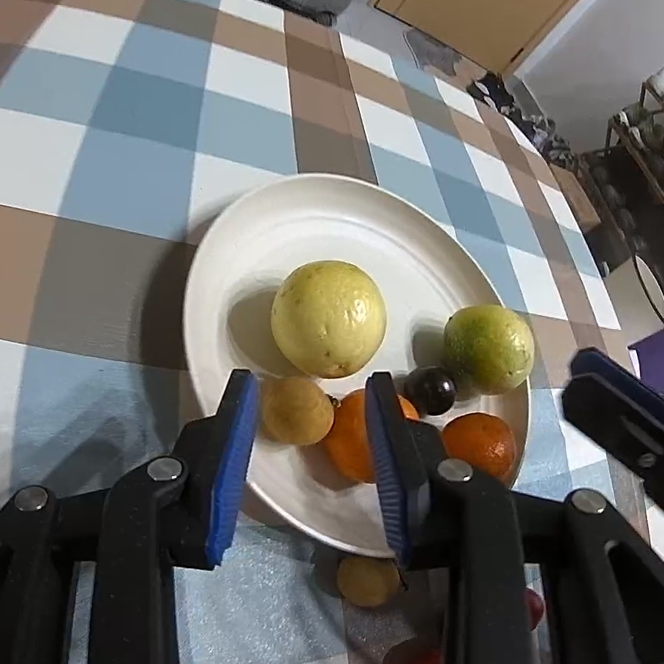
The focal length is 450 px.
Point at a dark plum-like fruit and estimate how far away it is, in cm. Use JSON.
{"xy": [432, 390], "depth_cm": 20.8}
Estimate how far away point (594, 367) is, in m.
0.163
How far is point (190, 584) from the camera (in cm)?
13.2
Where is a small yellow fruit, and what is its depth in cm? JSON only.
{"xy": [295, 409], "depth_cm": 16.4}
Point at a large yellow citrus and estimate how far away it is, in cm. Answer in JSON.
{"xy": [329, 317], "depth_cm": 17.3}
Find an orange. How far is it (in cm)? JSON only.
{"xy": [351, 445], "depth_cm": 16.5}
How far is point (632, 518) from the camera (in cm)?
26.5
